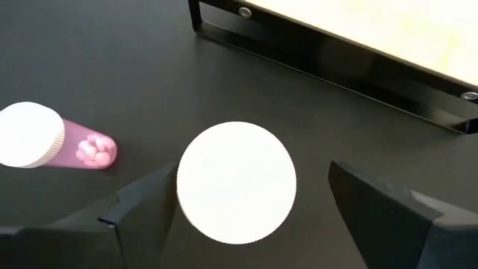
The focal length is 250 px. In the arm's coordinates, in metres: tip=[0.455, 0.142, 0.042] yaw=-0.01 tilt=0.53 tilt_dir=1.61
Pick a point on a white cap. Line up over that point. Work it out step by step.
White cap: pixel (235, 181)
Going straight down, the gripper lands at: (261, 176)
Gap right in the image ≈ -0.011 m
Gap up in the image ≈ -0.002 m
Image right, in the arm's axes = (cos(yaw), sin(yaw)) = (cos(-0.01), sin(-0.01)) = (1.000, -0.010)
Image up, in the arm's axes = (-sin(yaw), cos(yaw)) = (0.010, 1.000)
Move = gap right × image right + gap up × image up = -0.011 × (1.000, -0.010) + (-0.002) × (0.010, 1.000) = (-0.011, -0.002) m
New position = tip + move = (0.455, 0.142) + (-0.011, -0.002) = (0.444, 0.140) m
Length of the move = √((-0.011)² + (-0.002)²) = 0.011 m
Lined up already (within 0.02 m)? 0.011 < 0.02, so yes
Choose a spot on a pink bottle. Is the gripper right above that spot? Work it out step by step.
Pink bottle: pixel (45, 138)
Going straight down, the gripper lands at: (261, 176)
Gap right in the image ≈ -0.086 m
Gap up in the image ≈ 0.014 m
Image right, in the arm's axes = (cos(yaw), sin(yaw)) = (cos(-0.01), sin(-0.01)) = (1.000, -0.010)
Image up, in the arm's axes = (-sin(yaw), cos(yaw)) = (0.010, 1.000)
Move = gap right × image right + gap up × image up = -0.086 × (1.000, -0.010) + 0.014 × (0.010, 1.000) = (-0.086, 0.015) m
New position = tip + move = (0.455, 0.142) + (-0.086, 0.015) = (0.369, 0.157) m
Length of the move = √((-0.086)² + 0.015²) = 0.087 m
Lined up (within 0.02 m)? 0.087 ≥ 0.02, so no
